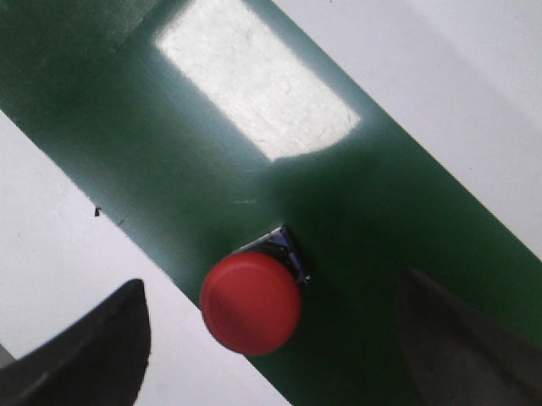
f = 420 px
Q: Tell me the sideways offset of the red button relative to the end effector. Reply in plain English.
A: 0.9 cm left or so.
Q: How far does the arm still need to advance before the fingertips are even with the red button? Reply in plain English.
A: 1.5 cm more.
